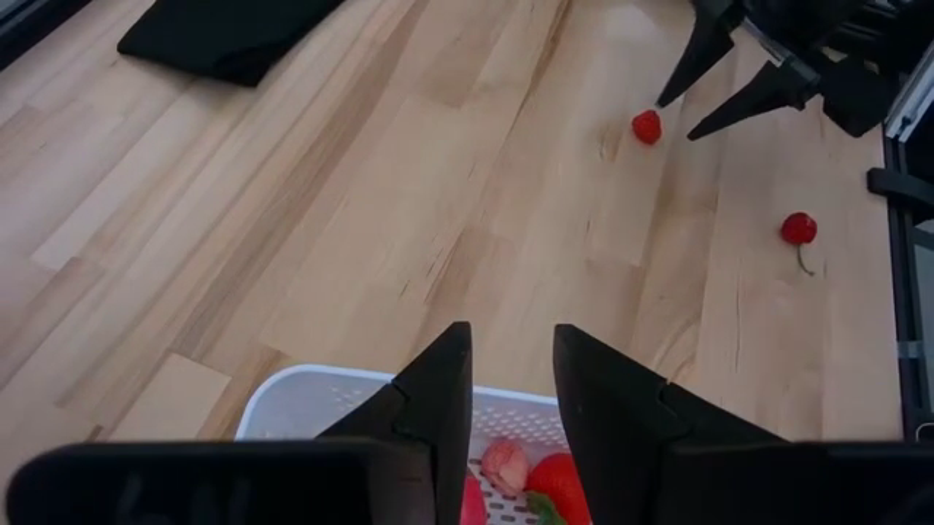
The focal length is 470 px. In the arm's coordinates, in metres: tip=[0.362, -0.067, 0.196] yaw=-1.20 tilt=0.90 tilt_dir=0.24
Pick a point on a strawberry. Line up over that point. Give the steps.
Strawberry: pixel (552, 481)
Where the gripper would land: (434, 469)
Gap right in the picture ≈ 0.060 m
Gap up in the picture ≈ -0.009 m
Picture right, in the arm's axes = (cos(yaw), sin(yaw)) = (cos(-1.20), sin(-1.20)) = (0.362, -0.932)
Picture up, in the arm's axes = (-sin(yaw), cos(yaw)) = (0.932, 0.362)
Move = gap right × picture right + gap up × picture up = 0.060 × (0.362, -0.932) + (-0.009) × (0.932, 0.362) = (0.013, -0.059) m
Goal = tip + move = (0.362, -0.067) + (0.013, -0.059) = (0.375, -0.126) m
Length of the move = √(0.013² + (-0.059)²) = 0.060 m
Lined up before moving (within 0.02 m)? 0.060 ≥ 0.02, so no
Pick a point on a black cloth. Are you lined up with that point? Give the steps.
Black cloth: pixel (219, 38)
Where the gripper would land: (434, 469)
Gap right in the picture ≈ -0.195 m
Gap up in the picture ≈ 0.320 m
Picture right, in the arm's axes = (cos(yaw), sin(yaw)) = (cos(-1.20), sin(-1.20)) = (0.362, -0.932)
Picture up, in the arm's axes = (-sin(yaw), cos(yaw)) = (0.932, 0.362)
Move = gap right × picture right + gap up × picture up = -0.195 × (0.362, -0.932) + 0.320 × (0.932, 0.362) = (0.228, 0.298) m
Goal = tip + move = (0.362, -0.067) + (0.228, 0.298) = (0.590, 0.231) m
Length of the move = √(0.228² + 0.298²) = 0.375 m
Lined up (within 0.02 m)? 0.375 ≥ 0.02, so no
